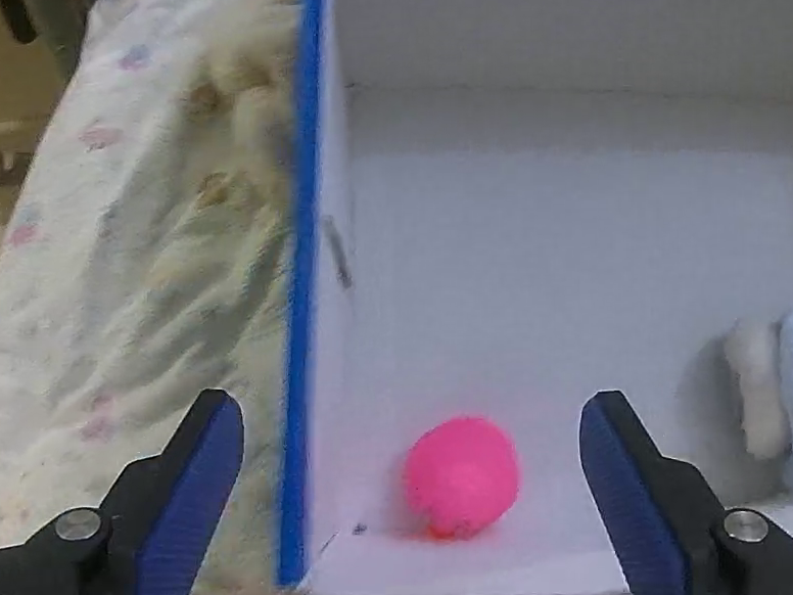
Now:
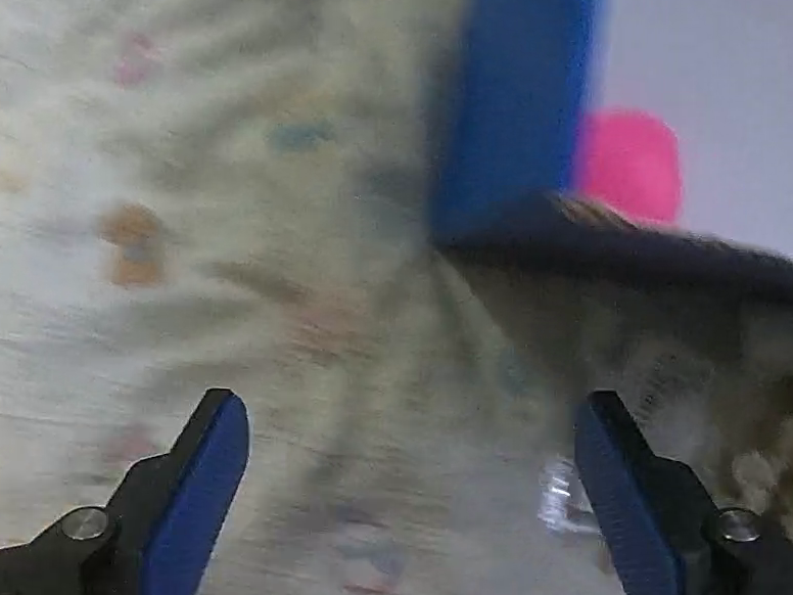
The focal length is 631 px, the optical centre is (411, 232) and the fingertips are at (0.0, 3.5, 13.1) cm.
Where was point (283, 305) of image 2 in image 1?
[224, 594]
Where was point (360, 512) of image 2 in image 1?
out of view
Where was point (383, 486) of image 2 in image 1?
out of view
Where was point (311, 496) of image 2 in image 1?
out of view
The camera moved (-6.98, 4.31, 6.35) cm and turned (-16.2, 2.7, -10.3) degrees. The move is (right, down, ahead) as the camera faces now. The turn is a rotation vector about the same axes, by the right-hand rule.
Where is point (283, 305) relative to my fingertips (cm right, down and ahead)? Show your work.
Match in image 1: (224, 594)
Lens distortion: too large to triangulate
Depth ≈ 17.9 cm
Right of the camera = (x − centre x) × depth ÷ focal length = (283 − 411) × 17.9 ÷ 631 = -3.6 cm
Down from the camera = (y − centre y) × depth ÷ focal length = (305 − 232) × 17.9 ÷ 631 = 2.1 cm
Offset = (right, down, depth) − fingertips = (-3.6, 2.1, 17.9) − (0.0, 3.5, 13.1) = (-3.6, -1.4, 4.8) cm
Between the fingers? no
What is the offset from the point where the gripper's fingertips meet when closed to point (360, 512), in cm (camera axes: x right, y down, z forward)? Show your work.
Match in image 1: out of view, so can't triangulate
Depth ≈ 16.4 cm
Right of the camera ≈ -1.4 cm
Down from the camera ≈ 7.8 cm
Offset = (right, down, depth) − fingertips = (-1.4, 7.8, 16.4) − (0.0, 3.5, 13.1) = (-1.4, 4.3, 3.3) cm
Between the fingers? no
